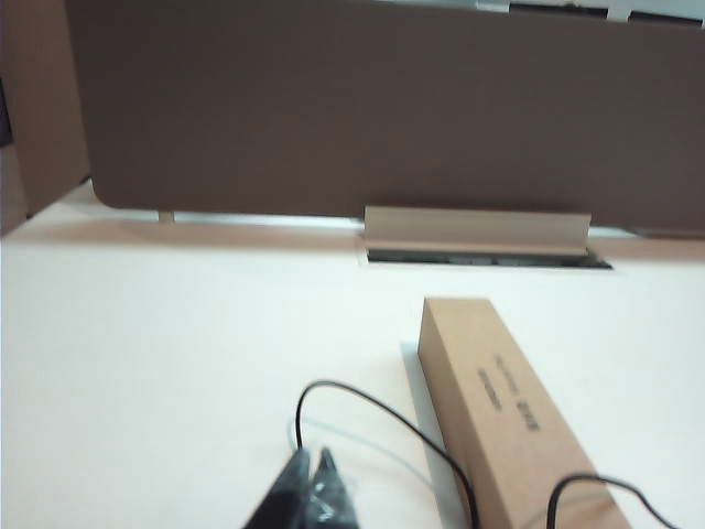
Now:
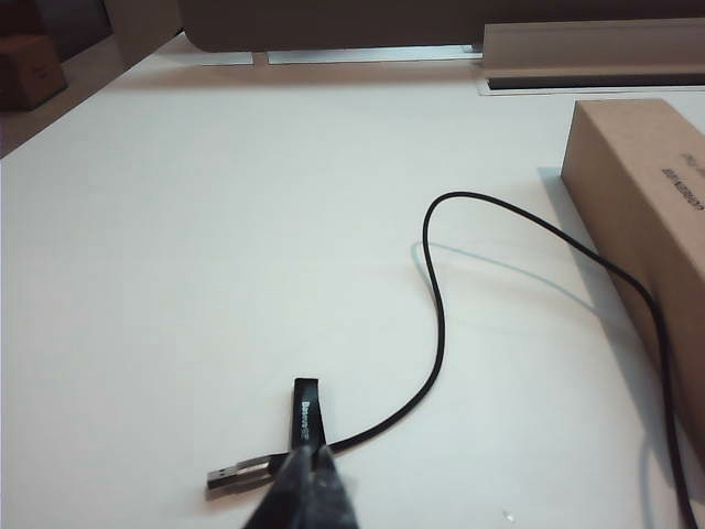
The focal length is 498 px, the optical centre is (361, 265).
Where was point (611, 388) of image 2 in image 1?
out of view
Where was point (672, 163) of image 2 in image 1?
[486, 365]
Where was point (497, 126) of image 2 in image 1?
[371, 299]
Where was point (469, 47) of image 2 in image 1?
[353, 219]
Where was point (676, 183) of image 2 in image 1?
[486, 385]
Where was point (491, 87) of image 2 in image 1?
[369, 259]
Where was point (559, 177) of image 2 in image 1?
[415, 354]
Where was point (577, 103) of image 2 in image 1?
[426, 299]
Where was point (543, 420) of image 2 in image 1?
out of view
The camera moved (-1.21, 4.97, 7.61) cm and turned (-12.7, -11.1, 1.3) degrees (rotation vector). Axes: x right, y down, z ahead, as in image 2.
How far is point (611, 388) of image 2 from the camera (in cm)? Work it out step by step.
Match in image 1: out of view, so can't triangulate
Depth by eye ≈ 25.3 cm
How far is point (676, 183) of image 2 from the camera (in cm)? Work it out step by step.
Match in image 1: (486, 385)
Lens distortion: small
With the camera's turn undone = (486, 385) rotated by (12.7, 11.1, -1.3) degrees = (592, 272)
Parallax in y = 272 − 183 = 89 px
Pixels from centre = 272 − 265 = 7 px
Depth = (focal length × move down − pixels from centre × move ahead) ÷ parallax = (498 × 4.97 − 7 × 7.61) ÷ 89 = (2475.06 − 53.27) ÷ 89 = 2421.79 ÷ 89 = 27.2 cm
